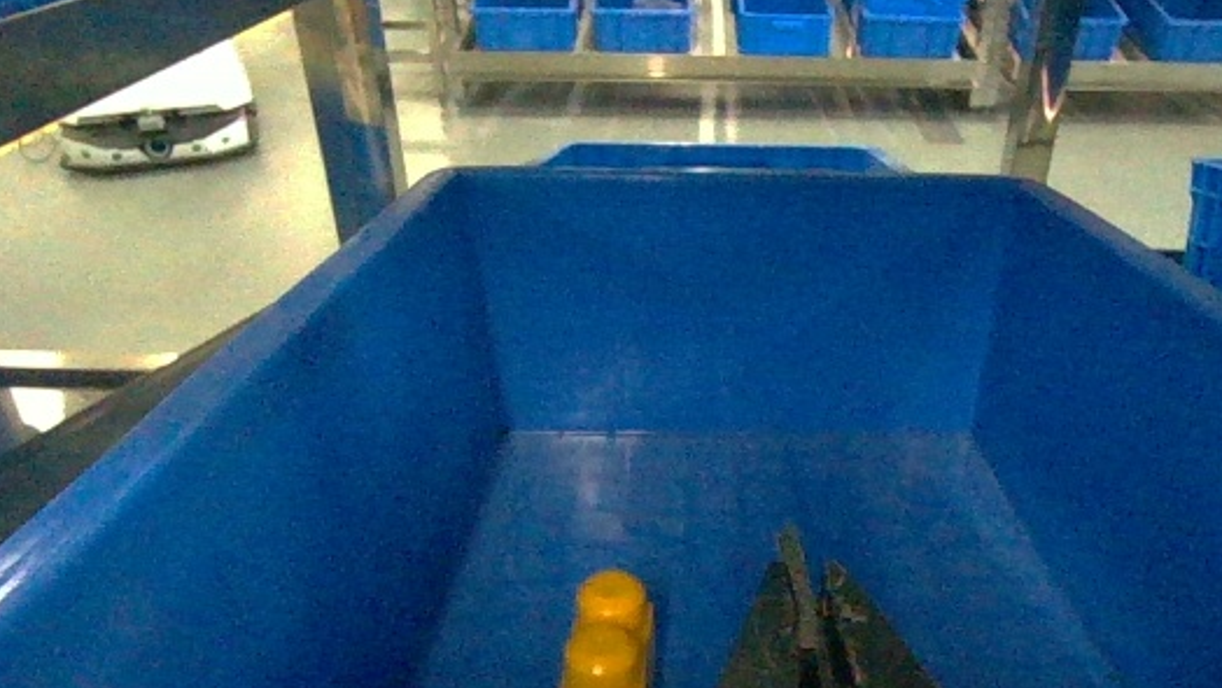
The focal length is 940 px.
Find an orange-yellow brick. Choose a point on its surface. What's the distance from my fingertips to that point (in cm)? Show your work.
Where the fingertips would meet: at (802, 603), depth ≈ 10.0 cm
Orange-yellow brick: at (607, 679), depth ≈ 33.3 cm
Forward = object depth - fingertip depth = 33.3 - 10.0 = 23.3 cm
Right of the fingertips ≈ -4.9 cm
Down from the fingertips ≈ 8.0 cm
Straight-line distance = sqrt(forward^2 + right^2 + down^2) = sqrt(23.3^2 + (-4.9)^2 + 8.0^2) = 25.1 cm
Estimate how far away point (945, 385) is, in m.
0.600
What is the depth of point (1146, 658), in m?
0.385
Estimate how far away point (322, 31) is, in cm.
85.9
